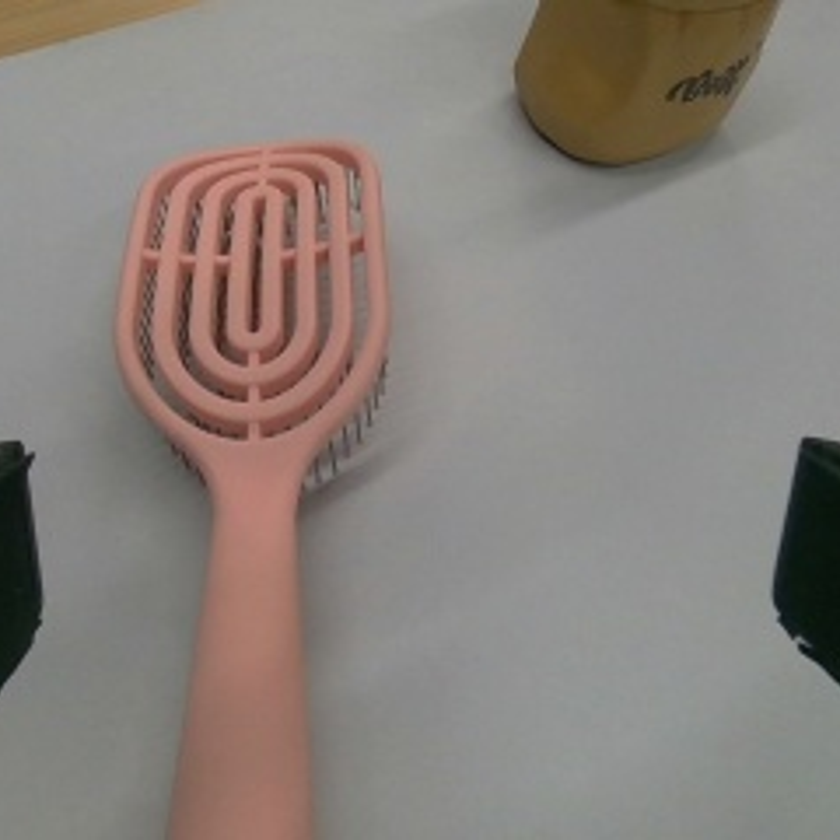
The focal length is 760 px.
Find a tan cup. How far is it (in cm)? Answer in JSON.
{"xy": [631, 64], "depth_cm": 25.1}
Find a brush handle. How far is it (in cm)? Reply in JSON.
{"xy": [239, 796], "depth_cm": 14.0}
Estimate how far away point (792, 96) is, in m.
0.31
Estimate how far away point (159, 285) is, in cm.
20.7
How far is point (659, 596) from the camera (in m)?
0.20
